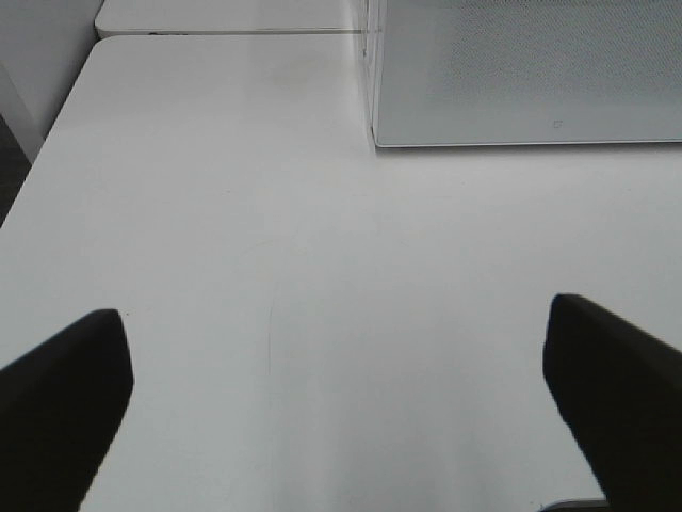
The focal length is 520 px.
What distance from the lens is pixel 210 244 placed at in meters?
0.463

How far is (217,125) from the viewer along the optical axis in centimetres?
57.2

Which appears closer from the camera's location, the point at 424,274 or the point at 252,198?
the point at 424,274

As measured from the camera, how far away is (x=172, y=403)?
1.209 ft

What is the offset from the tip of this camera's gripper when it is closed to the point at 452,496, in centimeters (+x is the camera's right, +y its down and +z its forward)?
(7.0, 13.2, 20.8)

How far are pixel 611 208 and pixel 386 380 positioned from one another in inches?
10.69

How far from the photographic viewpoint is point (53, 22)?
0.600 metres

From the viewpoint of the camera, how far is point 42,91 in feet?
1.890

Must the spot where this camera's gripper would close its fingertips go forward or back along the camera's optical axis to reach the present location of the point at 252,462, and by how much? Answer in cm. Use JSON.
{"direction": "forward", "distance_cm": 22.2}

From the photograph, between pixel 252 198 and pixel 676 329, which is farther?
pixel 252 198

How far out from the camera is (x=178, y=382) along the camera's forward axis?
14.93 inches

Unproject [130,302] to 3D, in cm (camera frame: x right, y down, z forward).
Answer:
(-16.7, 5.6, 42.4)

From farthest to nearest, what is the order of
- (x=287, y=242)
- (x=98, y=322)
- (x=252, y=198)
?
(x=252, y=198)
(x=287, y=242)
(x=98, y=322)

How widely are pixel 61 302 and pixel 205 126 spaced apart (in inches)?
9.35

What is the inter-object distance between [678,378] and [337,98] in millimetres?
550

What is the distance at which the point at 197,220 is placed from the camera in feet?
1.580

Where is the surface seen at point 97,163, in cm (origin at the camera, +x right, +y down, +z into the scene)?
(-24.3, -6.9, 53.3)

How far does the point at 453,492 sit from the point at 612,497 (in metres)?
0.258

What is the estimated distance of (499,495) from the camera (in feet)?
1.079

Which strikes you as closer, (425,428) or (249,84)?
(425,428)

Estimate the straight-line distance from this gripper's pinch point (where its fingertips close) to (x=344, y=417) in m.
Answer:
0.258

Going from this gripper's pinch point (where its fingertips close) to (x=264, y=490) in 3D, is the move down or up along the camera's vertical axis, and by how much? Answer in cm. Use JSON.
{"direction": "down", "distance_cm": 12.9}

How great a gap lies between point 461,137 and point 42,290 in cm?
40.0

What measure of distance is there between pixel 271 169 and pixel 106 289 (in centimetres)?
18.9

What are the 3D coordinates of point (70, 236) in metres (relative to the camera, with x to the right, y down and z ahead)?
(-0.238, 0.003, 0.471)

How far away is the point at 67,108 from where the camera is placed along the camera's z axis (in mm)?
594

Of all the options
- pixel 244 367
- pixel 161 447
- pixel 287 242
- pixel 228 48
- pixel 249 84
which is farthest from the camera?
pixel 228 48
